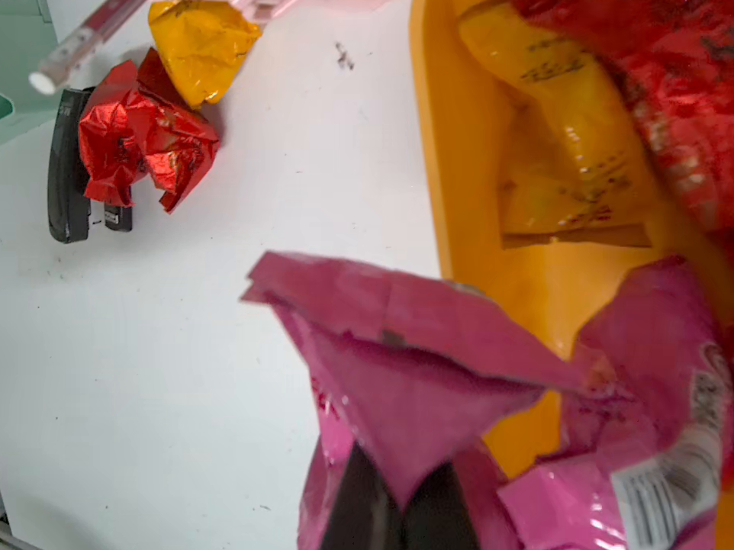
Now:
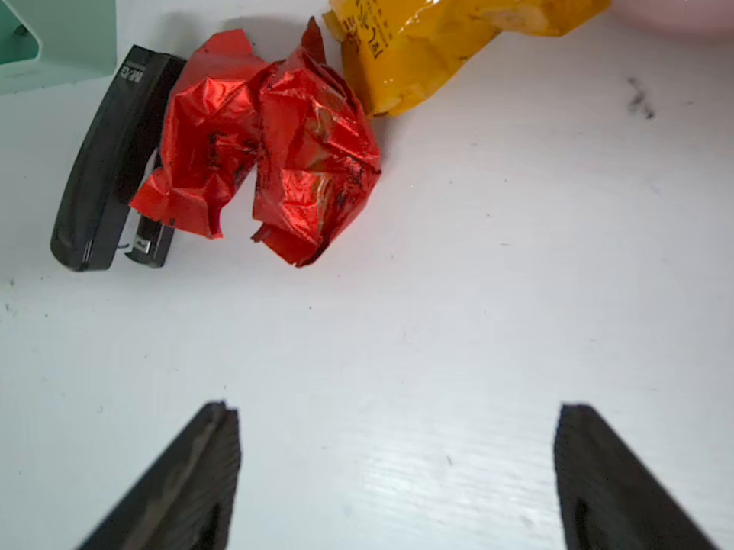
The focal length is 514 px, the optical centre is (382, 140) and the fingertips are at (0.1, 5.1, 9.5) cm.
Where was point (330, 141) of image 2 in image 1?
[176, 129]
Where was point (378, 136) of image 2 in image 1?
[214, 117]
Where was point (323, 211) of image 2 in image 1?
[177, 176]
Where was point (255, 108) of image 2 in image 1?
[130, 118]
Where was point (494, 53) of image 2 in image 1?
[263, 45]
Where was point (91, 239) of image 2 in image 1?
[67, 220]
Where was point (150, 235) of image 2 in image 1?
[116, 210]
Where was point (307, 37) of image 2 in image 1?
[144, 66]
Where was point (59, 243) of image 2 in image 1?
[53, 227]
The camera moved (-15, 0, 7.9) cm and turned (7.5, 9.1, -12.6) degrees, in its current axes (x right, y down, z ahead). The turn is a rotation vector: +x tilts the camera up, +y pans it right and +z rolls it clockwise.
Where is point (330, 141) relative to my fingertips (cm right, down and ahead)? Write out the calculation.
Same point in image 1: (176, 129)
Lens distortion: small
Corrected for the turn = (176, 129) rotated by (-7.5, -9.1, 12.6) degrees = (75, 140)
Parallax in x = 75 − 330 = -255 px
Pixels from centre = 75 − 382 = -307 px
Depth = (focal length × move right − pixels from centre × move ahead) / parallax = (514 × (-15) − (-307) × 7.9) / (-255) = (-7710 − (-2425.3)) / (-255) = -5284.7 / (-255) = 20.7 cm
Right of the camera = (x − centre x) × depth / focal length = (330 − 382) × 20.7 / 514 = -2.1 cm
Down from the camera = (y − centre y) × depth / focal length = (141 − 140) × 20.7 / 514 = 0.0 cm
Offset = (right, down, depth) − fingertips = (-2.1, 0.0, 20.7) − (0.1, 5.1, 9.5) = (-2.2, -5.1, 11.2) cm
Between the fingers? no
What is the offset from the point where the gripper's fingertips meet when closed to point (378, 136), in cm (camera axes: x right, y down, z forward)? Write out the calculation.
Same point in image 1: (214, 117)
Lens distortion: small
Corrected for the turn = (214, 117) rotated by (-7.5, -9.1, 12.6) degrees = (121, 137)
Parallax in x = 121 − 378 = -257 px
Pixels from centre = 121 − 382 = -261 px
Depth = (focal length × move right − pixels from centre × move ahead) / parallax = (514 × (-15) − (-261) × 7.9) / (-257) = (-7710 − (-2061.9)) / (-257) = -5648.1 / (-257) = 22.0 cm
Right of the camera = (x − centre x) × depth / focal length = (378 − 382) × 22.0 / 514 = -0.2 cm
Down from the camera = (y − centre y) × depth / focal length = (136 − 140) × 22.0 / 514 = -0.2 cm
Offset = (right, down, depth) − fingertips = (-0.2, -0.2, 22.0) − (0.1, 5.1, 9.5) = (-0.3, -5.3, 12.5) cm
Between the fingers? no
